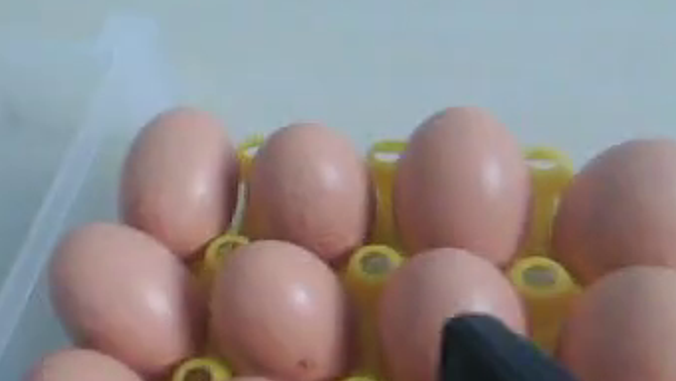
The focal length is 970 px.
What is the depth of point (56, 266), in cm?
30.7
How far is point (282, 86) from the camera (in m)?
0.440
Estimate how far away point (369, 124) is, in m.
0.413
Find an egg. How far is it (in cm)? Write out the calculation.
Pixel: (462, 173)
Edge pixels: (395, 171), (530, 193)
Size in the image = sqrt((530 - 395)^2 + (193 - 171)^2) = 137 px
Real size: about 4.1 cm
Depth = focal length * real size / size in the image = 970 * 4.1 / 137 = 29.0 cm
